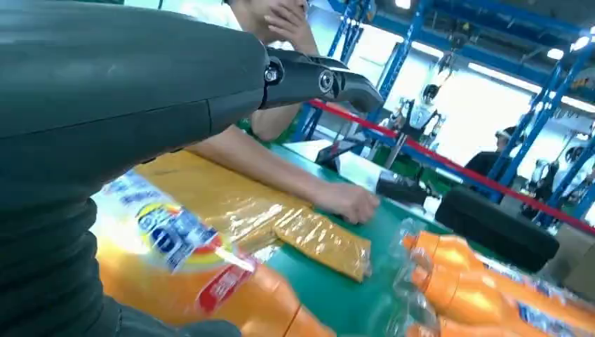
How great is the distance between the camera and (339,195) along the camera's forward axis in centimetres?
51.2

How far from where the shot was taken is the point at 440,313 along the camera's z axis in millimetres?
331

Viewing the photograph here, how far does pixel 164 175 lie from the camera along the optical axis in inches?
16.56

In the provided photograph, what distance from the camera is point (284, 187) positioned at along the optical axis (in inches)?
20.55
